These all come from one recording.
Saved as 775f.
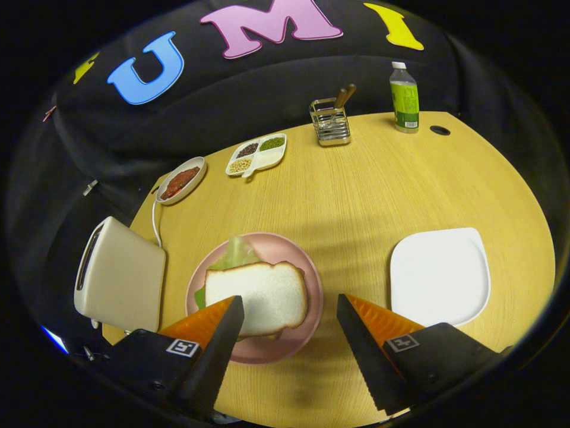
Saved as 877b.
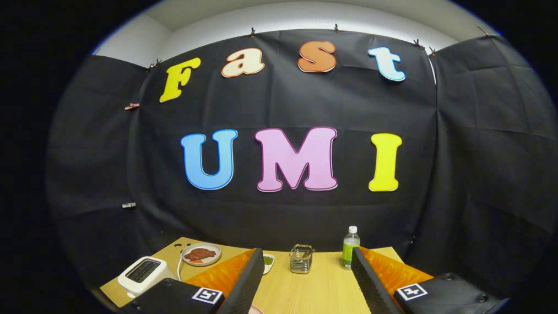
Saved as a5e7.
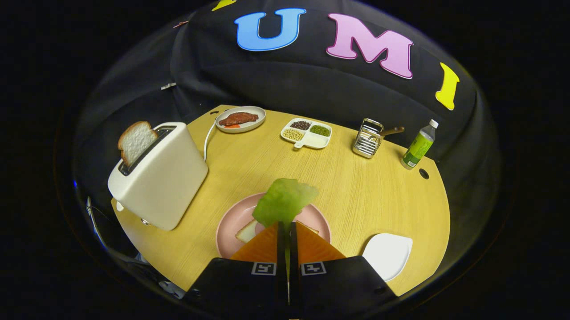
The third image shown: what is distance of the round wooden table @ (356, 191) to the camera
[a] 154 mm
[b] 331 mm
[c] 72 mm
b
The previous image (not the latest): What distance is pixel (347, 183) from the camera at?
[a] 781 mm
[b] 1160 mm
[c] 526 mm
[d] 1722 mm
a
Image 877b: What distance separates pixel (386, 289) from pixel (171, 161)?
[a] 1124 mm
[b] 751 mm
a
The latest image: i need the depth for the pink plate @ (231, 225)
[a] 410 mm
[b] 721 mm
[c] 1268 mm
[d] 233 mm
d
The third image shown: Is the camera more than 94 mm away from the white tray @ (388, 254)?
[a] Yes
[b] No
a
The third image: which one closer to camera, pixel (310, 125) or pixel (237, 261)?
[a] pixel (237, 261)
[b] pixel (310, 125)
a
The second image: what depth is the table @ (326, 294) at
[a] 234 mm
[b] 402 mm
b
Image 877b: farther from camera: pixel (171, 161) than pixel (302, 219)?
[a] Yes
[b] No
a
